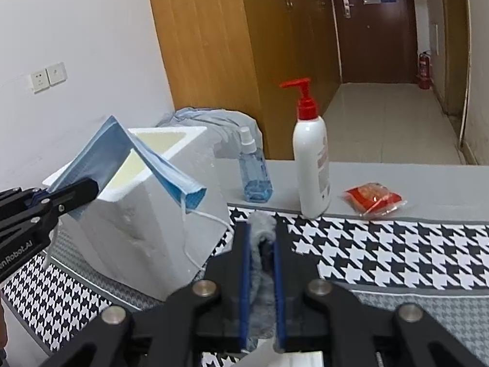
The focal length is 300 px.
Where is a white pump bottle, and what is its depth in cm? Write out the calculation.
Pixel: (310, 173)
Edges: (292, 151), (328, 145)
Size in pixels = √((328 - 292)² + (151 - 145)²) = 36 px
Real size ≈ 5.1 cm
Distance = focal length × real size / size in pixels = 300 × 5.1 / 36 = 42.5 cm
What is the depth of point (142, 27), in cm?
146.6
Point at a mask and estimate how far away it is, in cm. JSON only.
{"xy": [165, 172], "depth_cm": 21.3}
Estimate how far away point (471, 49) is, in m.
1.472
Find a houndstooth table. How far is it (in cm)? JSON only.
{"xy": [428, 259], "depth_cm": 30.7}
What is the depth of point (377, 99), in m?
3.034
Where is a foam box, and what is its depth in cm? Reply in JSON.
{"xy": [143, 225], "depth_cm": 27.5}
